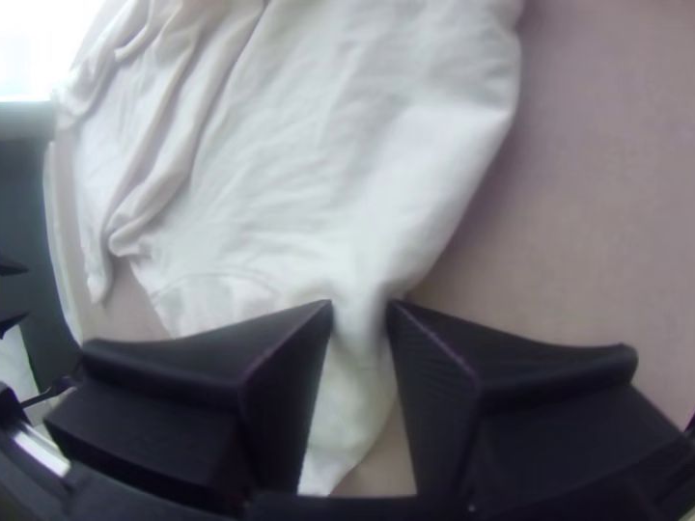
The surface at (412, 117) closer than the surface at (258, 262)? Reply YES or NO.
YES
Along the viewing direction, how far away is the surface at (366, 484)? [millimetres]
Estimated at 162 mm.
How far back from the lens is the surface at (595, 145)? [millimetres]
The camera is 73 mm from the surface at (595, 145).
Estimate how far from the lens the surface at (383, 261) is. [millimetres]
Somewhere near 109 mm.
